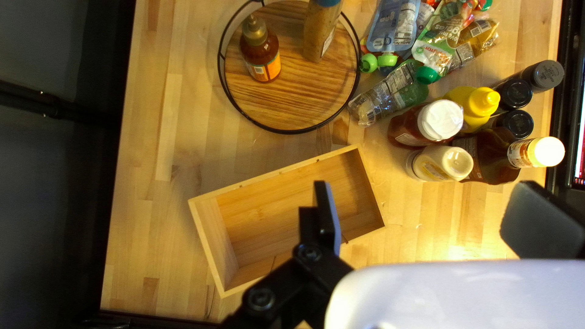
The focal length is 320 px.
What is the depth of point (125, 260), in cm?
57.7
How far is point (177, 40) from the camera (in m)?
0.582
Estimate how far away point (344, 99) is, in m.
0.549
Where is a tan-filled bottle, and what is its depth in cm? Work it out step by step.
Location: (318, 36)
Opposite edges: (303, 25), (333, 32)
Apparent size = √((333 - 303)² + (32 - 25)²) = 31 px
Real size ≈ 4.3 cm
Distance = focal length × real size / apparent size = 320 × 4.3 / 31 = 44.4 cm
